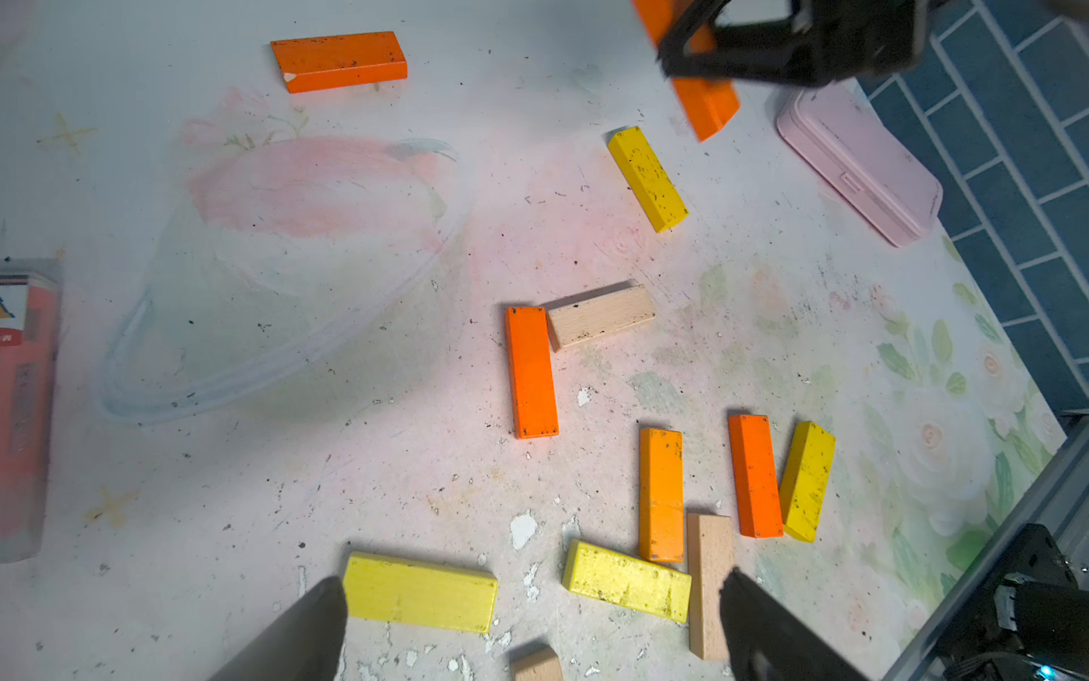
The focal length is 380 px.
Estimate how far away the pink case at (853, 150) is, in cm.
38.8
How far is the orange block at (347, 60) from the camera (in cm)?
26.6
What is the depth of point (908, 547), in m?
0.347
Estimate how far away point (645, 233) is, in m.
0.336
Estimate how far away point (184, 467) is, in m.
0.219
